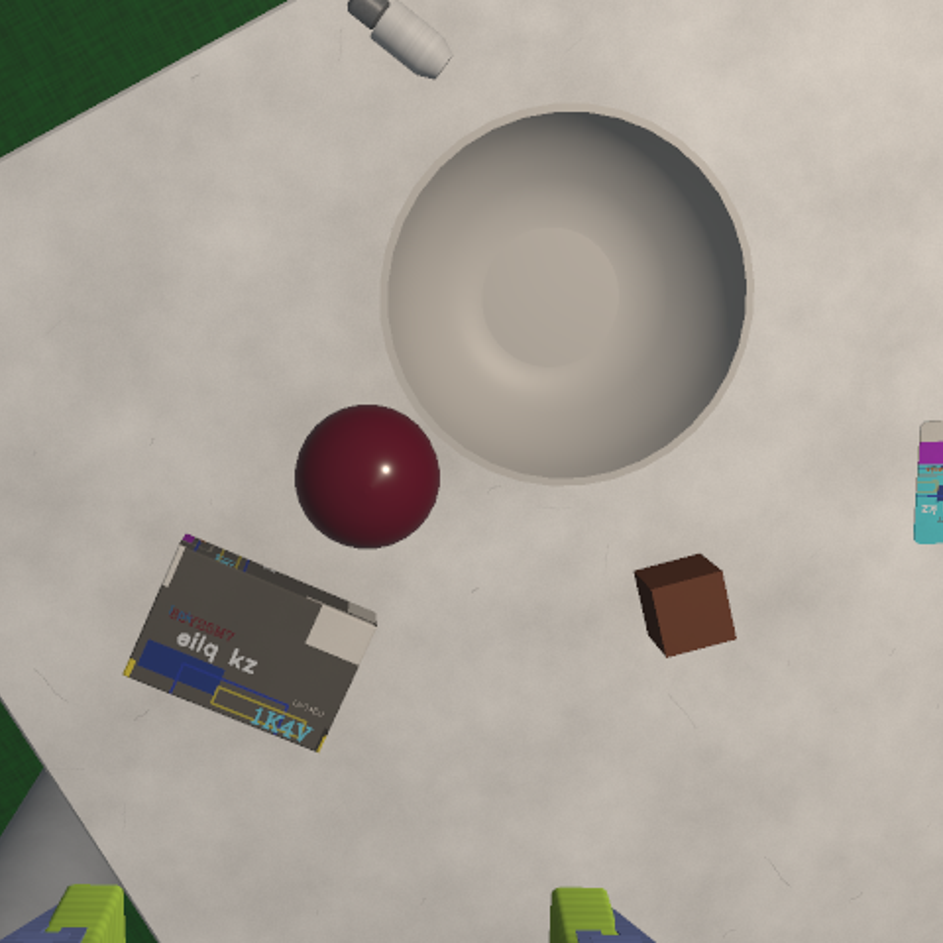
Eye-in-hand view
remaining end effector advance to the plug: 31 cm
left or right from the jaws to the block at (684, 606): right
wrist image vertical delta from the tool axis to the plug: up 17 cm
